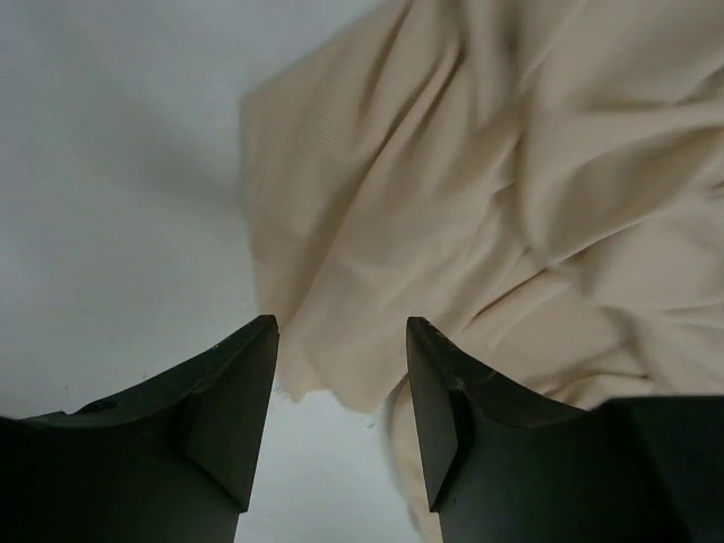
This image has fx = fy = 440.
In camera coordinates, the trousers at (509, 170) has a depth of 0.190 m.
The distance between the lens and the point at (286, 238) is 0.188 m.
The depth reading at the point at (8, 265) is 0.176 m.
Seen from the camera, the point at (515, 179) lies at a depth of 0.192 m.
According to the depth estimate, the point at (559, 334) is 0.225 m from the camera.
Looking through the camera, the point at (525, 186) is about 0.194 m away.
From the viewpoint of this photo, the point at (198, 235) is 0.183 m away.
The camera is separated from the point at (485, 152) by 0.185 m.
